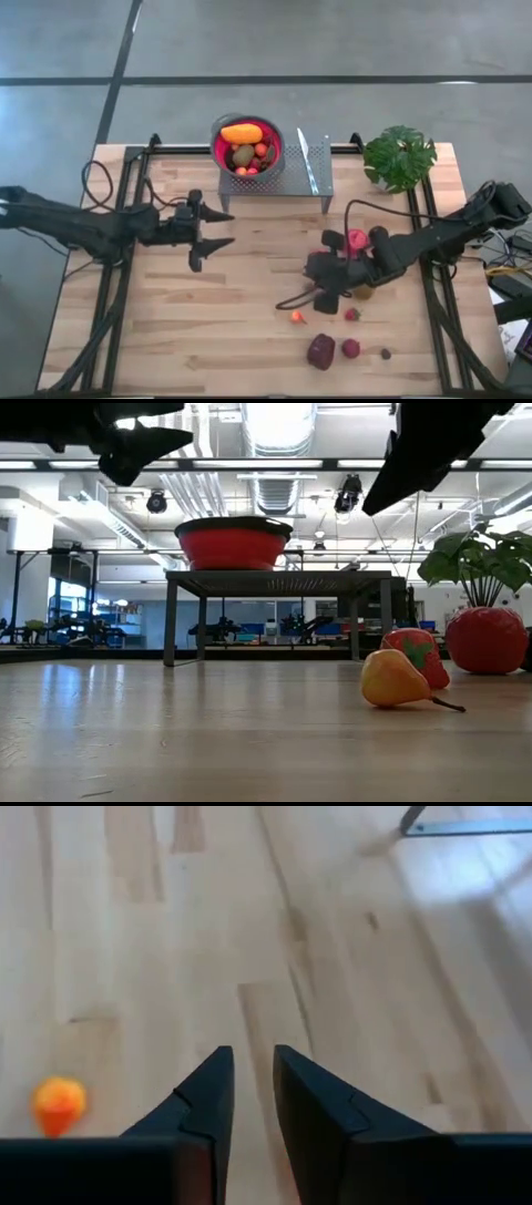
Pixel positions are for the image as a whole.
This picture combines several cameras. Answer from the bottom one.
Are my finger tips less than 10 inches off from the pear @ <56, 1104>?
Yes.
